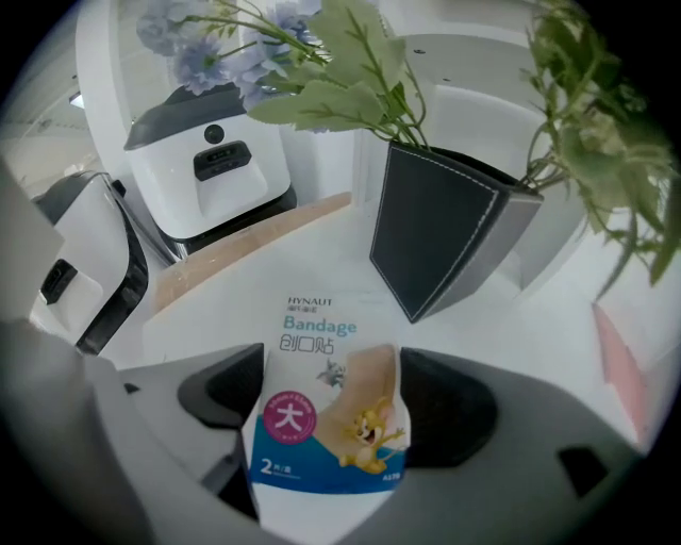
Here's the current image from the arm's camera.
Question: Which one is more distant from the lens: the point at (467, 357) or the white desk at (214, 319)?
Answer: the white desk at (214, 319)

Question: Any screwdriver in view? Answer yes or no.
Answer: no

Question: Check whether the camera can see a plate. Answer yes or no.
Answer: no

